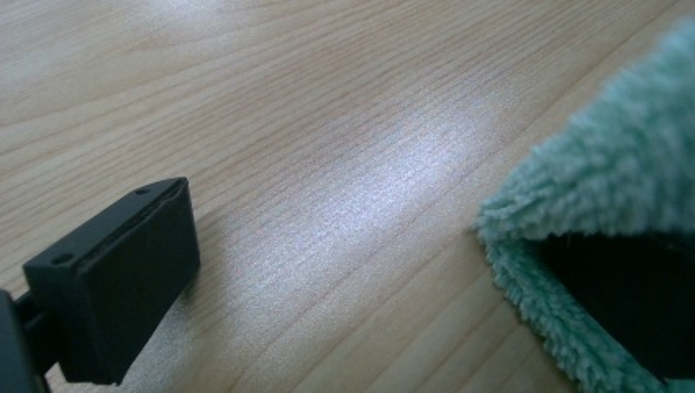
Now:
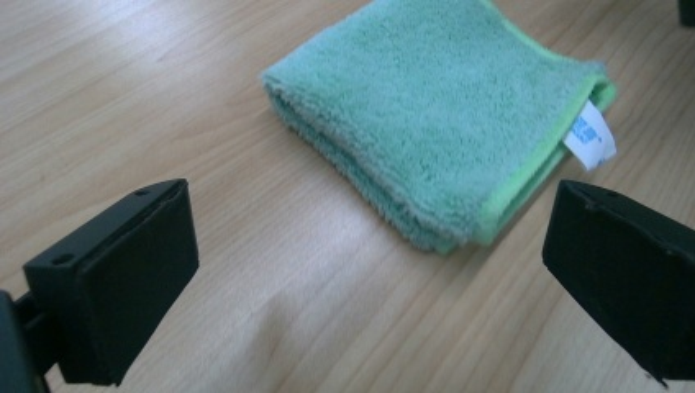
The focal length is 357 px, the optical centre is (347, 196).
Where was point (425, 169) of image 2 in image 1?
moved
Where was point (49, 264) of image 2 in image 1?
on the gripper
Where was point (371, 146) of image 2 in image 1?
moved
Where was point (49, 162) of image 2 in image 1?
out of view
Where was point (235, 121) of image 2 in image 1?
[225, 35]
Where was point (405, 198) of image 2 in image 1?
moved
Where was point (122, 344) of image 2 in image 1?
on the gripper
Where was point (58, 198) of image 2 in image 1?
out of view
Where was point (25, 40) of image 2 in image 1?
out of view
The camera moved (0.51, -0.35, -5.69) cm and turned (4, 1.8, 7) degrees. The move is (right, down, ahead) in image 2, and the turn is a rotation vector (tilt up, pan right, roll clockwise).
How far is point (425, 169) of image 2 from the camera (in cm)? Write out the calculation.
Same point in image 1: it moved, so can't triangulate
Estimated depth ≈ 14.7 cm
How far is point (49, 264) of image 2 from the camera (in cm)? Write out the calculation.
Same point in image 1: it moves with the camera, so can't triangulate
Estimated depth ≈ 5.4 cm
